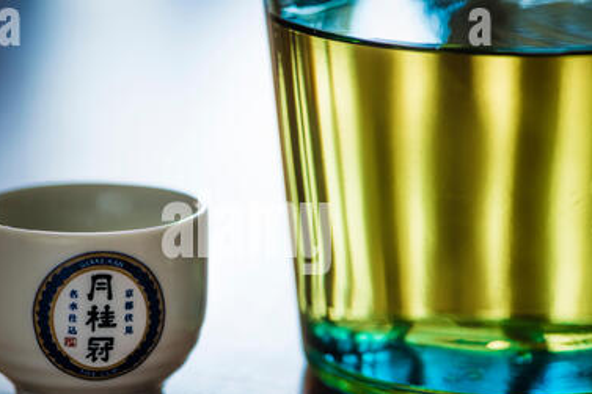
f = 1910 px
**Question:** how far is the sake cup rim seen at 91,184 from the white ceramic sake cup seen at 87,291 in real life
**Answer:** 0.043 metres

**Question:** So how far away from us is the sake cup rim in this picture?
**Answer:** 0.437 metres

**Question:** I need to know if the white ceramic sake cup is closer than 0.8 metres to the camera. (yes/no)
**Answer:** yes

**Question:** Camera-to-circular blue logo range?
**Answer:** 0.402 metres

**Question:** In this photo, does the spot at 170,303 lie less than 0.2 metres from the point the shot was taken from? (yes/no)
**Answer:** no

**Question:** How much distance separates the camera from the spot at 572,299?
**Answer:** 0.400 metres

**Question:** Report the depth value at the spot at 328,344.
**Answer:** 0.425 metres

